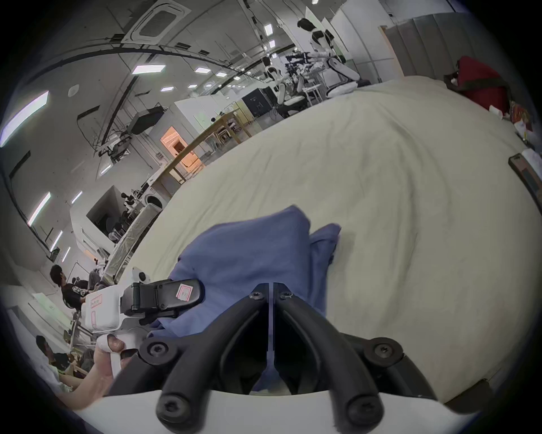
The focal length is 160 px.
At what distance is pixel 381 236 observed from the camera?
0.450 feet

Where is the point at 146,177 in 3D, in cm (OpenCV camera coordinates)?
(-588.4, -187.7, 594.0)

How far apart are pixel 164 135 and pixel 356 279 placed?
8.59 metres

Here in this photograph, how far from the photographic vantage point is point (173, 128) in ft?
18.35

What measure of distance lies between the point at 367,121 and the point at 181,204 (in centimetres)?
87.0

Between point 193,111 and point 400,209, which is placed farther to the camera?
point 193,111

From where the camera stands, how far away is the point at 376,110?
330 mm

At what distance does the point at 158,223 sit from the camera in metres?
0.87

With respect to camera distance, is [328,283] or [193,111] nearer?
[328,283]

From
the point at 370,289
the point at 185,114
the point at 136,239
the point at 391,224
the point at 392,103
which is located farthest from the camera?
the point at 185,114

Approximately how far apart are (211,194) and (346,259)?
0.50 metres

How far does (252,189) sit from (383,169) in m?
0.27

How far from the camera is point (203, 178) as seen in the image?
0.90 meters

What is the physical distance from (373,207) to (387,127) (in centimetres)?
23.9

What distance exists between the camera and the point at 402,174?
0.539 feet

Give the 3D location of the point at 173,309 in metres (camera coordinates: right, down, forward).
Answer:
(-0.117, 0.110, 0.149)

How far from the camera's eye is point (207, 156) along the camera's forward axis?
652.0 cm

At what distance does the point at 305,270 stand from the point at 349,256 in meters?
0.05

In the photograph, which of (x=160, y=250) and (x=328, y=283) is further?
(x=160, y=250)

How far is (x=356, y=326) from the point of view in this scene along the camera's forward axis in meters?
0.10

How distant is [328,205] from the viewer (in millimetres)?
206

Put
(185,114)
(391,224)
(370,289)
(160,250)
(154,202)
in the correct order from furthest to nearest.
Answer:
(185,114) > (154,202) > (160,250) > (391,224) > (370,289)

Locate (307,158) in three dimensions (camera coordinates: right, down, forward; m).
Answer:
(0.079, -0.128, 0.329)
